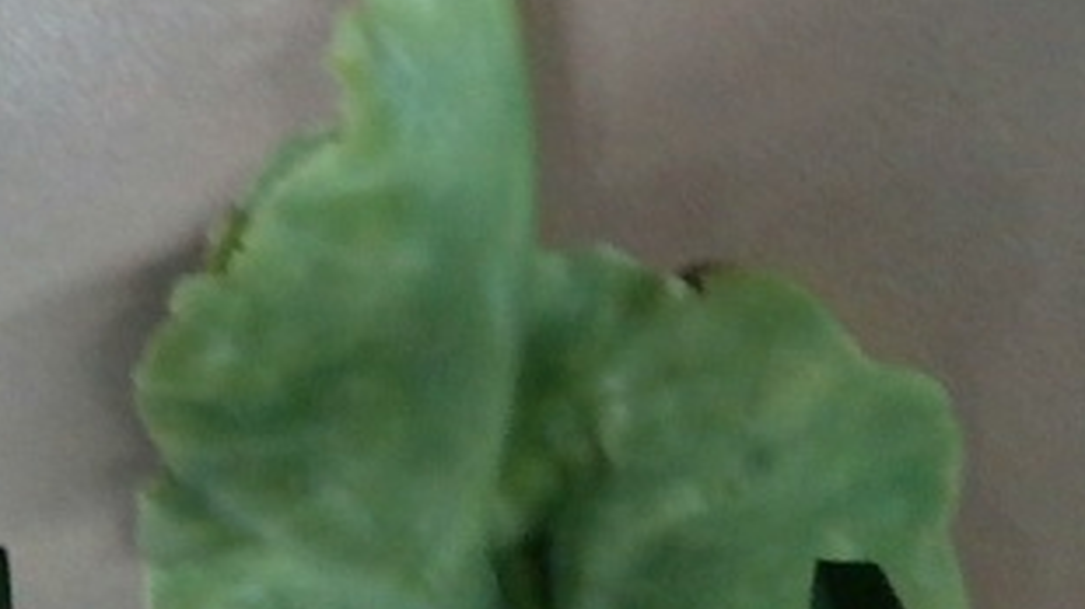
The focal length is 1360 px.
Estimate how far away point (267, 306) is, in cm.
14.6
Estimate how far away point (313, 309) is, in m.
0.146
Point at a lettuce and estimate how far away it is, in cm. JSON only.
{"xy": [505, 537], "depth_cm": 16.5}
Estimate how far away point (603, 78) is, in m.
0.154
